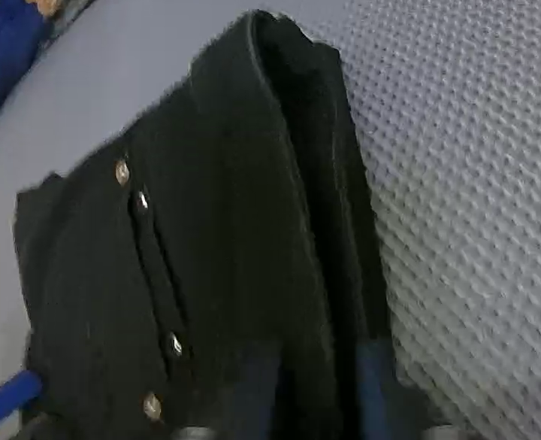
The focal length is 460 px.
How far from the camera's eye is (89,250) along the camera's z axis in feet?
0.715

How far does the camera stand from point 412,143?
16.9 centimetres

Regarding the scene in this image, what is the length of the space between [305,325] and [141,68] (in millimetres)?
282

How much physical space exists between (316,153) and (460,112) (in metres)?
0.060

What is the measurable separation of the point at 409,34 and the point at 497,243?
102 mm

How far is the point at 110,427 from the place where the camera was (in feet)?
0.646

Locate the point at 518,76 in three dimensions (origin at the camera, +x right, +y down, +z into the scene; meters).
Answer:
(0.090, -0.054, 0.147)

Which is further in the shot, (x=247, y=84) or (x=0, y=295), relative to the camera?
(x=0, y=295)

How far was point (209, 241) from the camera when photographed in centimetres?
15.4

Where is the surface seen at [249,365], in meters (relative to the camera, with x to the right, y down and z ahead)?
(-0.005, 0.035, 0.108)

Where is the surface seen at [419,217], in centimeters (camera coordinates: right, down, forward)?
(5.2, -0.1, 15.7)

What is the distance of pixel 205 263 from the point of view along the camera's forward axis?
6.14 inches

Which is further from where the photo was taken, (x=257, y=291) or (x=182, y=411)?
(x=182, y=411)

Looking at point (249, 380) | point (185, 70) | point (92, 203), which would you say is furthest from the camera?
point (185, 70)

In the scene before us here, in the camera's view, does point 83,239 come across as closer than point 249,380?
No

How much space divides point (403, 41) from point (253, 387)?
0.519 ft

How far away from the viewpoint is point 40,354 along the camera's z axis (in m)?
0.254

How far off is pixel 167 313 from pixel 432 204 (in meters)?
0.106

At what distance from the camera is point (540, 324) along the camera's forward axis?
119 millimetres

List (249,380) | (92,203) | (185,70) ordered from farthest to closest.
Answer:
(185,70) → (92,203) → (249,380)

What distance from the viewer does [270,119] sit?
133mm

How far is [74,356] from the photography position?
0.734 ft

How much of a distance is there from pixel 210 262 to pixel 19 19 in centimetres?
54.4
